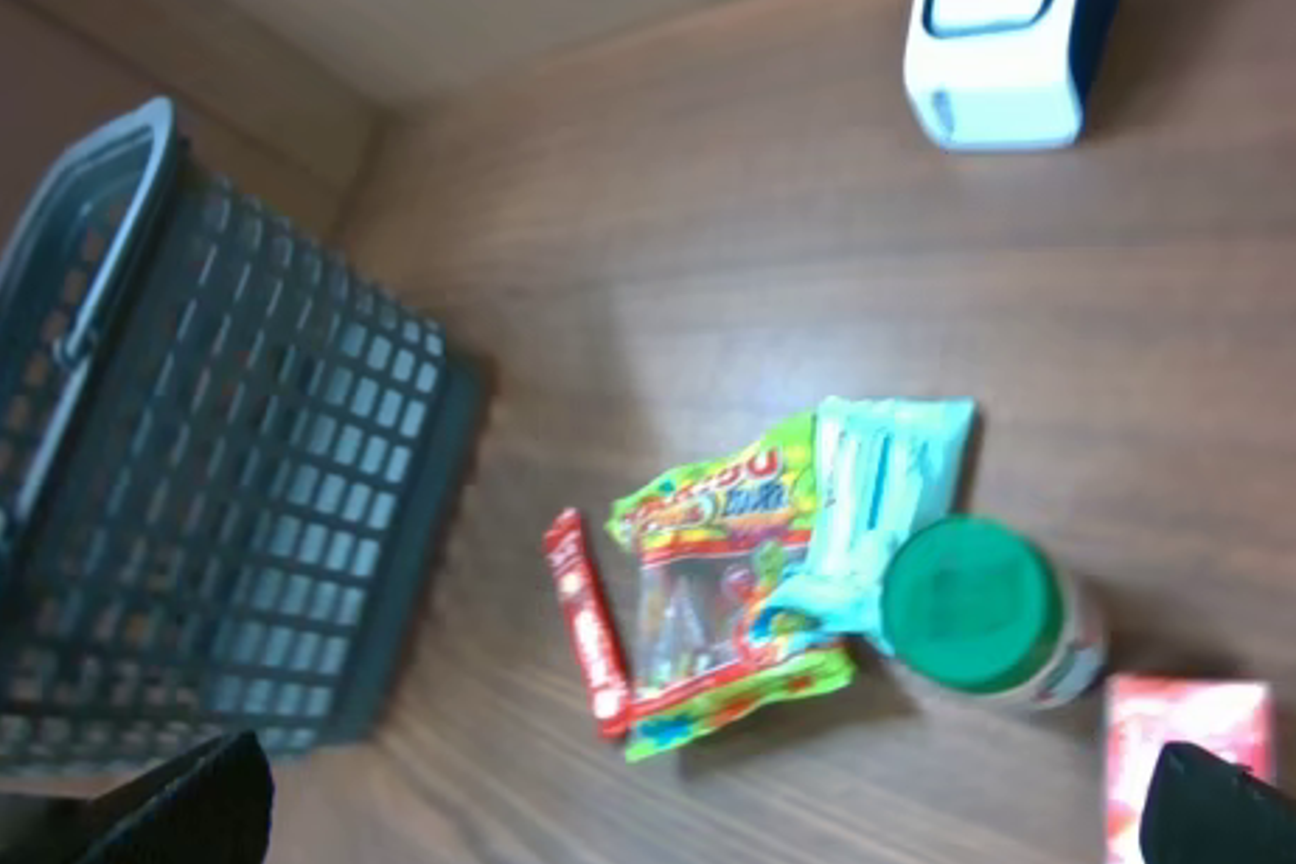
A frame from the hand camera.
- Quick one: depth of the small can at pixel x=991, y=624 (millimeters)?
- 333 millimeters
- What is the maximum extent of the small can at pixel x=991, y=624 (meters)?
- 0.098 meters
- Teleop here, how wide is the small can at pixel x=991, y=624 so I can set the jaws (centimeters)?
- 6.0 centimeters
